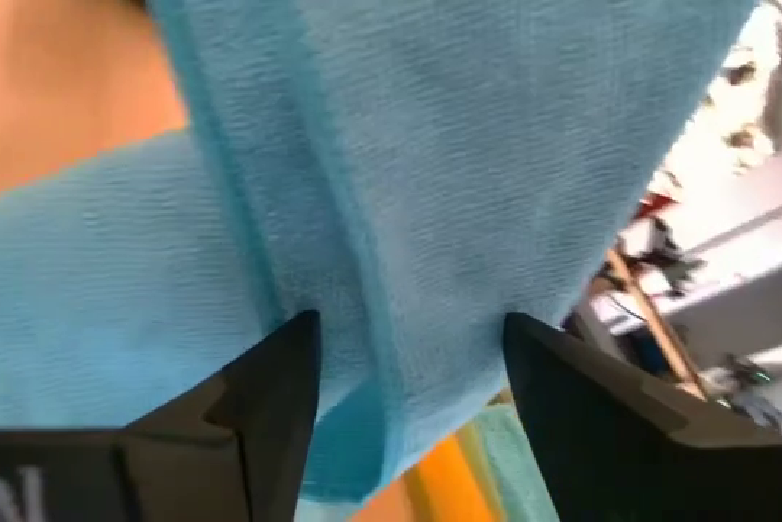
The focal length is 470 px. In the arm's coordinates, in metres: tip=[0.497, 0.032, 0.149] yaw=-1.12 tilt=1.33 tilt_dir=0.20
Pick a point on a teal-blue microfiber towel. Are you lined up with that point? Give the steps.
Teal-blue microfiber towel: at (394, 187)
Going straight down, the gripper lands at: (409, 341)
Error right in the picture ≈ -0.028 m
Error up in the picture ≈ 0.009 m
Picture right, in the arm's axes = (cos(yaw), sin(yaw)) = (cos(-1.12), sin(-1.12)) = (0.436, -0.900)
Picture up, in the arm's axes = (-sin(yaw), cos(yaw)) = (0.900, 0.436)
Move = error right × picture right + error up × picture up = -0.028 × (0.436, -0.900) + 0.009 × (0.900, 0.436) = (-0.004, 0.029) m
New position = tip + move = (0.497, 0.032) + (-0.004, 0.029) = (0.493, 0.061) m
Length of the move = √((-0.004)² + 0.029²) = 0.029 m
Lined up (within 0.02 m)? 0.029 ≥ 0.02, so no
